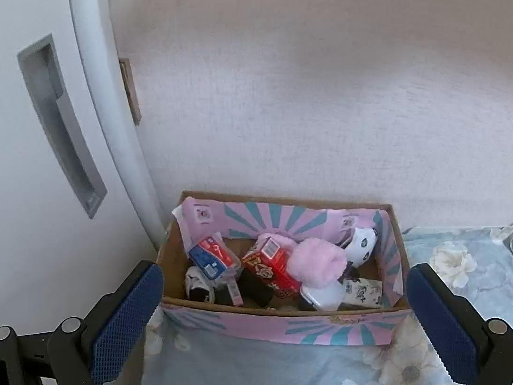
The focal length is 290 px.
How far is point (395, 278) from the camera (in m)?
0.381
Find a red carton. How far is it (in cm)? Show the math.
Pixel: (265, 258)
Edge pixels: (252, 246), (299, 289)
Apparent size = sqrt((299 - 252)**2 + (289 - 246)**2) = 64 px
Real size ~ 9.1 cm
Depth = focal length * real size / apparent size = 290 * 9.1 / 64 = 41.2 cm
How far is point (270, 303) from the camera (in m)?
0.416
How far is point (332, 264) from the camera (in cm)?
37.7
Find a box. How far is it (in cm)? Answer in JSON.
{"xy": [203, 213], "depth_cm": 47.5}
